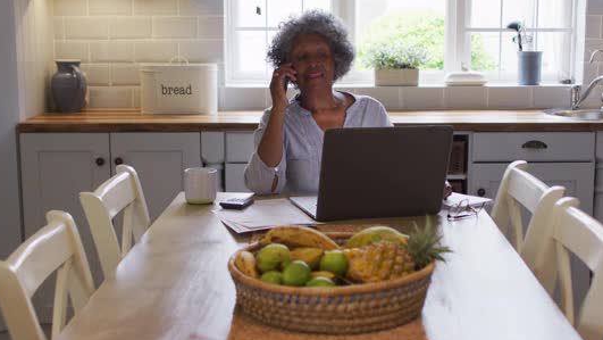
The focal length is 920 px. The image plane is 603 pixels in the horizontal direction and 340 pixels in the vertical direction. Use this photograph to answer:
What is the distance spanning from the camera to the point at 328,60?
316 centimetres

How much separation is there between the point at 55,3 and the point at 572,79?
2.59 metres

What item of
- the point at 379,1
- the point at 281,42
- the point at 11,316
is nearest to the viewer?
the point at 11,316

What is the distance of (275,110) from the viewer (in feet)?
9.77

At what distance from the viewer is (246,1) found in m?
4.63

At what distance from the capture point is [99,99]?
4527 millimetres

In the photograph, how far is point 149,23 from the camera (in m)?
4.46

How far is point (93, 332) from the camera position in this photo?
1511mm

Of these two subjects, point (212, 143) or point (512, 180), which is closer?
point (512, 180)

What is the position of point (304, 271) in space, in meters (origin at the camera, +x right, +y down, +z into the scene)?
(0.01, 0.16, 1.49)

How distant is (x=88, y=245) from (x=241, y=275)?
2.60m

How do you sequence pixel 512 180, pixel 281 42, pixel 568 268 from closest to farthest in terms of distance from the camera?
1. pixel 568 268
2. pixel 512 180
3. pixel 281 42

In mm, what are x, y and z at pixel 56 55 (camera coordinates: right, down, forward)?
(-1188, -556, 4475)

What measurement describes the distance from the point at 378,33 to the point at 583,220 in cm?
289

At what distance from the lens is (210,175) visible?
255cm

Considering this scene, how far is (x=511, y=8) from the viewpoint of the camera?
467cm

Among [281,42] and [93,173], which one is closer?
[281,42]

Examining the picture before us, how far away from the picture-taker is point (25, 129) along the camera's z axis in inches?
151

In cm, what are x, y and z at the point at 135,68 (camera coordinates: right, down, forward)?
(-81, -49, 450)

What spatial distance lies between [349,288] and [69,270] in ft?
2.52

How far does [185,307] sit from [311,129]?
4.98 ft

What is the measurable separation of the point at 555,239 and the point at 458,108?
254 cm
